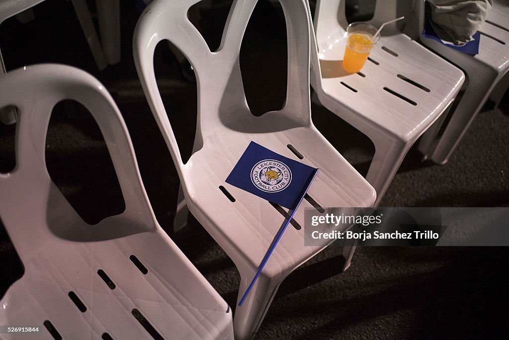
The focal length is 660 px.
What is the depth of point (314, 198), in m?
1.508
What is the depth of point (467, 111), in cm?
189.6
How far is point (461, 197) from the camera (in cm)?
201.4
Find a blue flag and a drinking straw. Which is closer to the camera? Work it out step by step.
Blue flag: at (272, 186), depth: about 152.1 cm
Drinking straw: at (386, 24), depth: about 180.2 cm
Depths: 152.1 < 180.2
Closer: blue flag
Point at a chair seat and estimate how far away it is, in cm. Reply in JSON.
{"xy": [259, 209], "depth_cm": 147.7}
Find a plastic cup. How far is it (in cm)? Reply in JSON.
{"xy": [359, 45], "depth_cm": 171.3}
